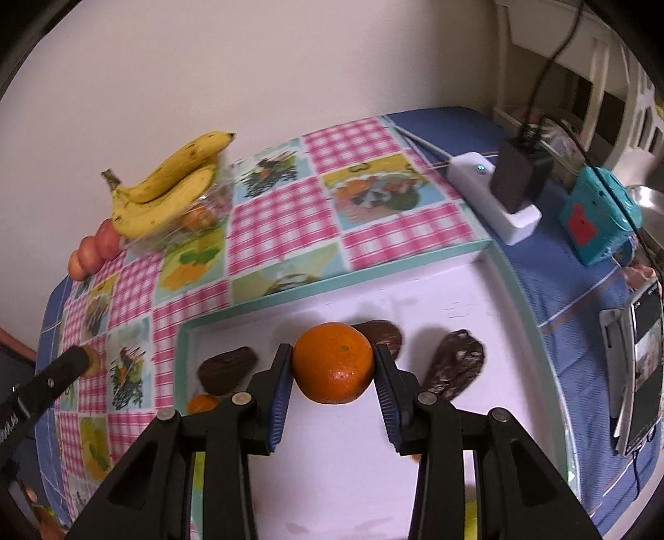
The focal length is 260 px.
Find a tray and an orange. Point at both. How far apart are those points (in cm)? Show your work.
Tray: at (335, 479), depth ≈ 15.0 cm
Orange: at (333, 357), depth ≈ 9.6 cm
Difference in the image plane ≈ 11.6 cm
Depth difference = 15.0 - 9.6 = 5.4 cm
Distance = √(difference in the image plane² + depth difference²) = √(11.6² + 5.4²) = 12.8 cm
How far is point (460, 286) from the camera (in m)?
0.196
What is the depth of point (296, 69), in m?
0.280
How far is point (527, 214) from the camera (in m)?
0.189
